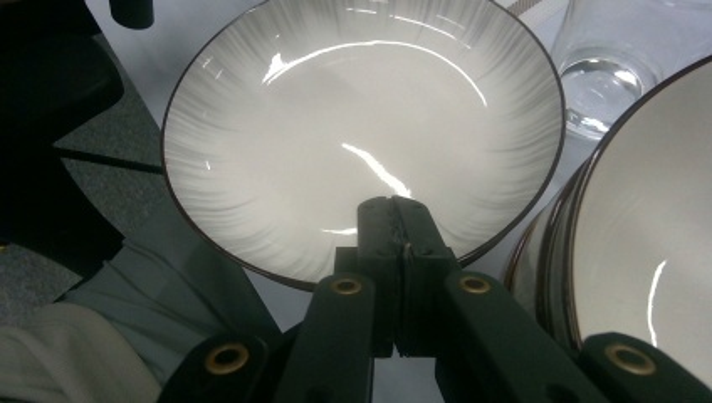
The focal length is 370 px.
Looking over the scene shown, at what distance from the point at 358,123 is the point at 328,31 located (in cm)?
6.4

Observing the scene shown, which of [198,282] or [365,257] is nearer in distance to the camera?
[365,257]

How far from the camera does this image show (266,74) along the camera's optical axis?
213mm

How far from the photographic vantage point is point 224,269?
0.262m

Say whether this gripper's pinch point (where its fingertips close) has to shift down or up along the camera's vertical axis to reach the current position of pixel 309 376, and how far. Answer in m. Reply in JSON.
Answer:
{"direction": "down", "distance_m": 0.017}

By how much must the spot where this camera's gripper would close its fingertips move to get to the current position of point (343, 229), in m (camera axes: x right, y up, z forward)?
(-0.015, -0.007, 0.067)

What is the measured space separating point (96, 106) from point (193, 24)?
0.095m

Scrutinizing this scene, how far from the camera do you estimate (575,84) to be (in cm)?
21.8

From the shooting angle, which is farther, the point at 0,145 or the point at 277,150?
the point at 0,145

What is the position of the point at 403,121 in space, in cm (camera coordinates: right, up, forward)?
(2.7, 4.5, 20.4)

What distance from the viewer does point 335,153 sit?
0.200 metres

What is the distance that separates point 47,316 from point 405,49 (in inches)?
11.62

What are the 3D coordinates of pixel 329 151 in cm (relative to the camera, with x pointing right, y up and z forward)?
(-1.4, 2.7, 20.0)

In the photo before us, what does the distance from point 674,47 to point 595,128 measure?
85mm

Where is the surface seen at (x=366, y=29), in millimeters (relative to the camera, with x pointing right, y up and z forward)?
(7, 105, 221)

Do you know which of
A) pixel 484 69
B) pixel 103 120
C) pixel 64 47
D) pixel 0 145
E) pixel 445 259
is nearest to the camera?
pixel 445 259

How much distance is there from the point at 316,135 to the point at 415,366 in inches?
5.05

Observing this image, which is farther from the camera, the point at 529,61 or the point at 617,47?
the point at 617,47

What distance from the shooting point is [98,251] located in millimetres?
412

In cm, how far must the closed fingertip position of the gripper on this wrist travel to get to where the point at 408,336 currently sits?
4.0

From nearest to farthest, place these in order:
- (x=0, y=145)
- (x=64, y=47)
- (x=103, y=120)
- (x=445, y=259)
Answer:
(x=445, y=259), (x=0, y=145), (x=64, y=47), (x=103, y=120)

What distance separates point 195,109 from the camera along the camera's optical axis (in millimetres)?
187

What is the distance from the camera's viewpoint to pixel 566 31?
18.2 cm

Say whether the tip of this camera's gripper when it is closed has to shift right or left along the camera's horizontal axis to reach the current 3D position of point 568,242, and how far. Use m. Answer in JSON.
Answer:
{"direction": "right", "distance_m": 0.032}

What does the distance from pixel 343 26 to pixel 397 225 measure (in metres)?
0.171

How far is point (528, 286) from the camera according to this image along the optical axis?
85mm

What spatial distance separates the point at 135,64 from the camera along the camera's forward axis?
267 mm
